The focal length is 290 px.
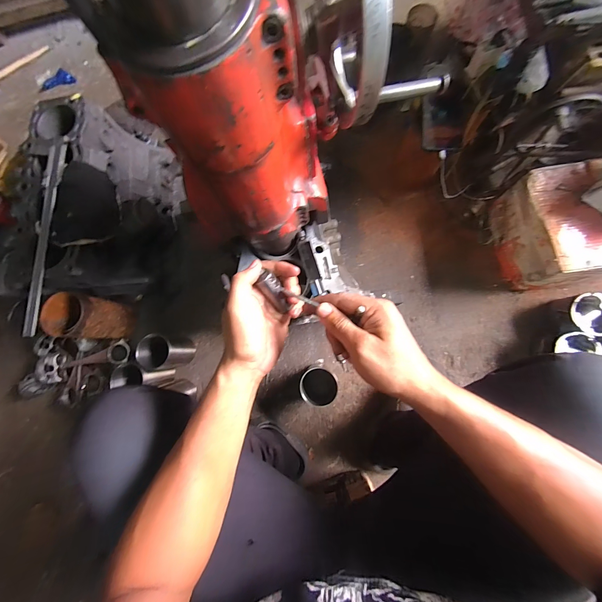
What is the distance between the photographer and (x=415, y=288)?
74.8cm

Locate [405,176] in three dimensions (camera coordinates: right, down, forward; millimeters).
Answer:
(266, -321, 748)

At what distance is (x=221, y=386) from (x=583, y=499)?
31.6 cm

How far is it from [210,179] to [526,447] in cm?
37.2

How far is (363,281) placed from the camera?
0.77 m

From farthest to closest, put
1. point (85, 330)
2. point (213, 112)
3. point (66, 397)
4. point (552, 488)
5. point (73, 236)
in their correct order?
point (66, 397) > point (85, 330) > point (73, 236) > point (552, 488) > point (213, 112)

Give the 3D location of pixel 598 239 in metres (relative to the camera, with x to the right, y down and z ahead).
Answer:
(0.586, -0.123, 0.599)

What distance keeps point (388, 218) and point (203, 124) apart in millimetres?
674

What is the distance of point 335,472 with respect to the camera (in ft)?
2.29

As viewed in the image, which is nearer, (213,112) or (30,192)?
(213,112)

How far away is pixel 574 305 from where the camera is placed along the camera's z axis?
2.133 ft

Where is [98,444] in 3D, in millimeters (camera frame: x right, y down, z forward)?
(-228, 160, 324)

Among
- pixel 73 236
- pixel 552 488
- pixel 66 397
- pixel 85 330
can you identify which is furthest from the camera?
pixel 66 397

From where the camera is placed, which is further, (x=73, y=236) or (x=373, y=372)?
(x=73, y=236)

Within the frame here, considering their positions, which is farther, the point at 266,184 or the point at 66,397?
the point at 66,397

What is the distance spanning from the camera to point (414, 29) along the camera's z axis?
0.78m

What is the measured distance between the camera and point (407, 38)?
0.63m

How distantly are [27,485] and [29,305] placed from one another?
54.4 centimetres

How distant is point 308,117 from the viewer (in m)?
0.30

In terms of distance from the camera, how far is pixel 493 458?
0.27 m

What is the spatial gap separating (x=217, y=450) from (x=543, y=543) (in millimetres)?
306

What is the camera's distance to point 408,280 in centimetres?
75.3

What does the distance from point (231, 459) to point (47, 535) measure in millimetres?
864
